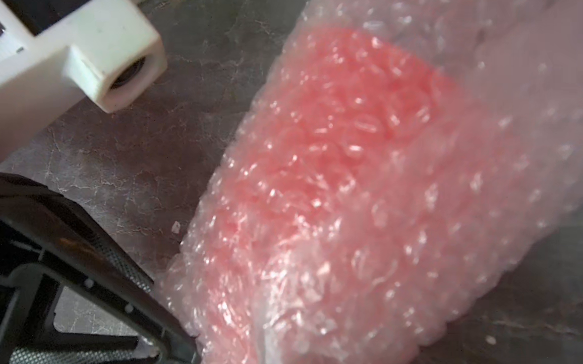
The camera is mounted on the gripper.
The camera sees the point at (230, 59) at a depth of two hundred twenty-one millimetres.
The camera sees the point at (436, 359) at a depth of one hundred thirty-four millimetres.
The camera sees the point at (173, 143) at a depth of two hundred twenty-two millimetres.
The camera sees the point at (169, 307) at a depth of one hundred twenty-four millimetres.
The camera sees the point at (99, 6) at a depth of one hundred nineteen millimetres.
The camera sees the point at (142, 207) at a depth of two hundred eighteen millimetres.
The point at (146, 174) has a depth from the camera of two hundred twenty-five millimetres.
